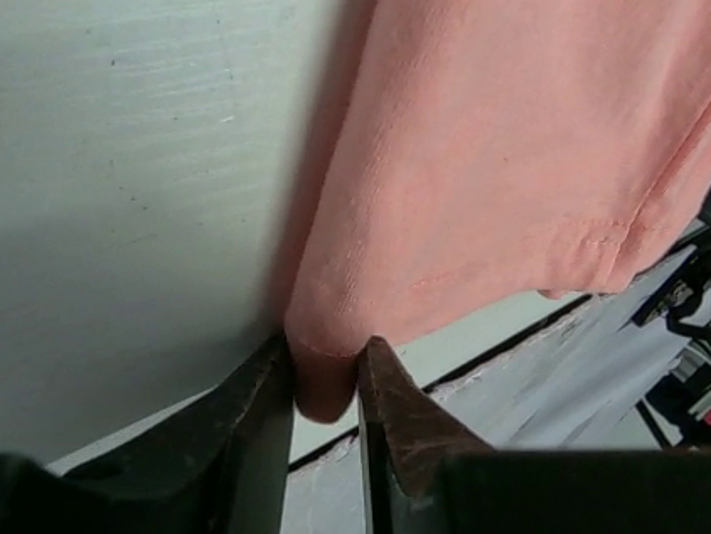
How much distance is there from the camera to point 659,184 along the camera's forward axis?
8.20 inches

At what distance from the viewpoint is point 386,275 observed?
135 millimetres

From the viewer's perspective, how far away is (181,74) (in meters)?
0.083

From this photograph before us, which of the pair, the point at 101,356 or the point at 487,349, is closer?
the point at 101,356

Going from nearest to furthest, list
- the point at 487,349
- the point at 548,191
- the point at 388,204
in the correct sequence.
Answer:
the point at 388,204 < the point at 548,191 < the point at 487,349

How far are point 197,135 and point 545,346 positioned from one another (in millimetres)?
238

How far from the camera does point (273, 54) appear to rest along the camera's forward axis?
0.296 feet

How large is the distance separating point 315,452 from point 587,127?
132mm

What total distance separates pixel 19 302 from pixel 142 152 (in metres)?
0.028

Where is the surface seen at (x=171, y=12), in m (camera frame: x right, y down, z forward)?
(-0.021, -0.029, 0.076)

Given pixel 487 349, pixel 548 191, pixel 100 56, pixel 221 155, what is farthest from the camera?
pixel 487 349

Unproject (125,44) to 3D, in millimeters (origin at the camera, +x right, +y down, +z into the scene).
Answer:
(-26, -26, 76)

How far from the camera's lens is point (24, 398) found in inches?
4.24

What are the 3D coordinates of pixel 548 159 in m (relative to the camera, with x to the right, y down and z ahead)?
(0.045, -0.025, 0.154)

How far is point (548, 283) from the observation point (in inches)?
8.27

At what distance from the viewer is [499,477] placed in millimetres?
36

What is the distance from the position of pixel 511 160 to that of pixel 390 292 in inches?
1.52

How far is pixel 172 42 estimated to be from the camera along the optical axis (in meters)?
0.079

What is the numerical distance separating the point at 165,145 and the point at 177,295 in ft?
0.108

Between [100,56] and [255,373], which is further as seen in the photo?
[255,373]

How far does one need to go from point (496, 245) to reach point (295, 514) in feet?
0.455

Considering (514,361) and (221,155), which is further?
(514,361)

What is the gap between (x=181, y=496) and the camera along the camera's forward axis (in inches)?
2.56
